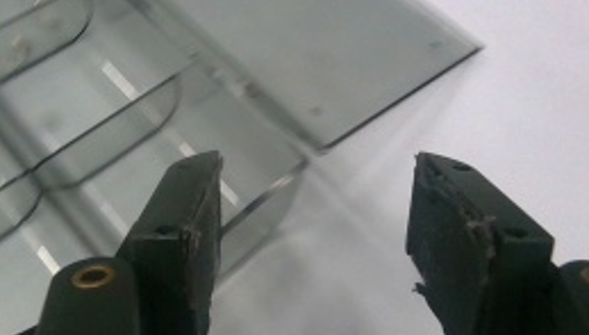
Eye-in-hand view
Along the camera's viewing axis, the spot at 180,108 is 7.8 in out.
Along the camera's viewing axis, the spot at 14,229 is 6.5 in out.
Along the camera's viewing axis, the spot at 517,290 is 2.9 in out.
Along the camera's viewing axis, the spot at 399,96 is 8.6 in out.
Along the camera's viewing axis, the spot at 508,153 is 8.3 in out.
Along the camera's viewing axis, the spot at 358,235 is 7.2 in out.
